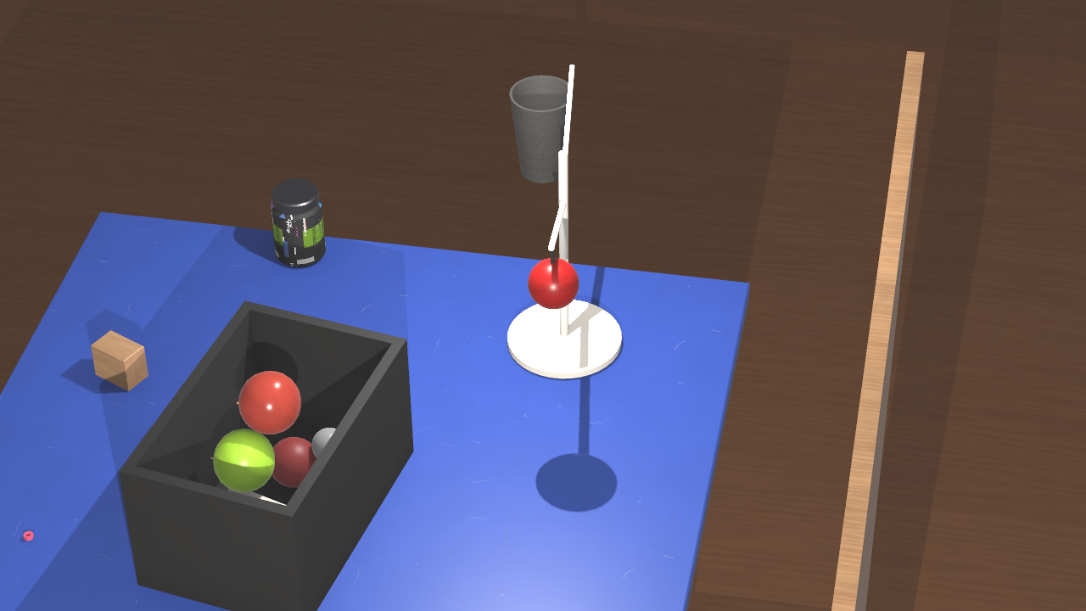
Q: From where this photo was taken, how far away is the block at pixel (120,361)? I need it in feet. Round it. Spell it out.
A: nine feet
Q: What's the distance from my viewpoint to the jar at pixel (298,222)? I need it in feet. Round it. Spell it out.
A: ten feet
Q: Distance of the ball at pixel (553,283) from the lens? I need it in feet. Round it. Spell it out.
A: nine feet
